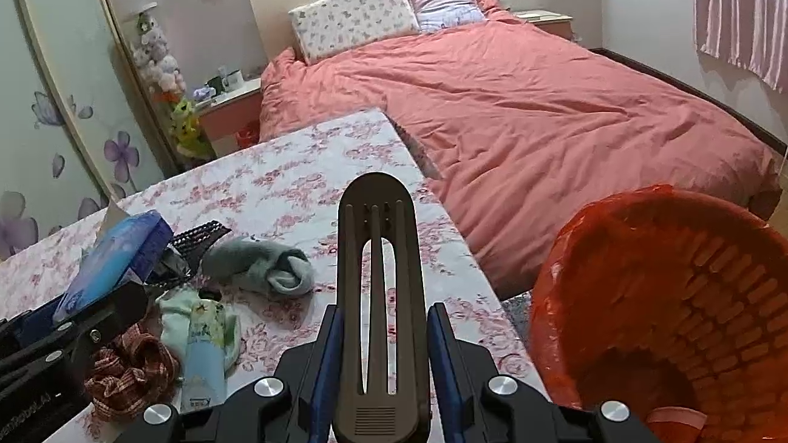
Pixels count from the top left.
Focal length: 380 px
Is the grey sock more than 0.02 m wide? (Y/N)
Answer:
Y
Is the orange-lined trash basket at pixel (685, 314) farther from the camera than the checked cloth at pixel (129, 374)? Answer farther if so, closer if not.
Answer:
Farther
To bring the orange-lined trash basket at pixel (685, 314) to the pale green tube, is the motion to the right or to the left in the image?
Answer:
Left
In which horizontal direction must the grey sock be translated to be centred in the frame?
Answer:
Right
Okay, so there's the orange-lined trash basket at pixel (685, 314). Is the pale green tube farther from the camera than that, or closer?
Answer:
Closer
